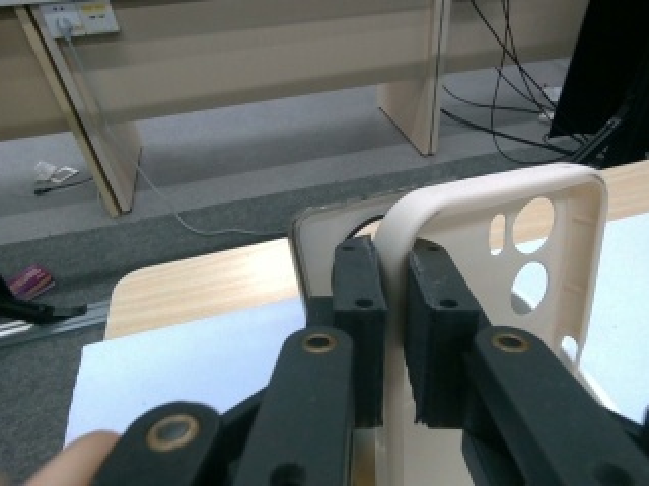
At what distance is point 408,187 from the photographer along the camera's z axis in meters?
1.65

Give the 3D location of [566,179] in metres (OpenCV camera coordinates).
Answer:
(0.089, -0.024, 0.157)

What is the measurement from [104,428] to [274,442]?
258mm

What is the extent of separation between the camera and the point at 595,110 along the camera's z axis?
1361 millimetres

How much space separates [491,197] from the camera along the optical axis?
129 mm

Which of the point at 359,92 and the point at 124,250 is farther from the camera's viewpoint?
the point at 359,92

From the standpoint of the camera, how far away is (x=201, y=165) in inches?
75.87

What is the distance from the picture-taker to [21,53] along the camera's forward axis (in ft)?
4.27

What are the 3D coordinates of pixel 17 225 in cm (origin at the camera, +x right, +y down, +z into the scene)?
(-112.3, -6.3, 166.9)

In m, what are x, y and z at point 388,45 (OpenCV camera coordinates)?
(0.221, -0.679, 1.497)

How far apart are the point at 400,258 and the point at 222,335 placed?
23.2cm

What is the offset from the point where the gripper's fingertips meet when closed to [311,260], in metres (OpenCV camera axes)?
(-0.021, -0.001, 0.051)

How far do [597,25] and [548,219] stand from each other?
1.15 meters

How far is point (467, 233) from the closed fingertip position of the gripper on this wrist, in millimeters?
49

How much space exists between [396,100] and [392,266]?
6.451ft

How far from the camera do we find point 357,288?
85 mm

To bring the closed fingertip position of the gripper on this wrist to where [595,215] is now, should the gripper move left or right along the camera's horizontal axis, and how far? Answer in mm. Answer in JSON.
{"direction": "right", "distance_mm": 95}

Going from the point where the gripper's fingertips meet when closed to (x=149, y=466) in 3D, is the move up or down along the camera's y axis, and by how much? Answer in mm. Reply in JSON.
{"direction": "down", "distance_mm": 18}

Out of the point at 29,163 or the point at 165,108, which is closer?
the point at 165,108

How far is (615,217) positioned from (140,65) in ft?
4.62

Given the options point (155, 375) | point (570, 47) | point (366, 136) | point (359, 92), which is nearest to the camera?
point (155, 375)

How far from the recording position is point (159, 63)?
1.40 m

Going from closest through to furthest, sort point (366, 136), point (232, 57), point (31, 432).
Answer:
point (31, 432)
point (232, 57)
point (366, 136)

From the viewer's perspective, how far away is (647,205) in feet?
1.34

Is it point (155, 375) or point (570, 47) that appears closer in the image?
point (155, 375)

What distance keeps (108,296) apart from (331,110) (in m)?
1.40

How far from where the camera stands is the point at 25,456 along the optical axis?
976mm
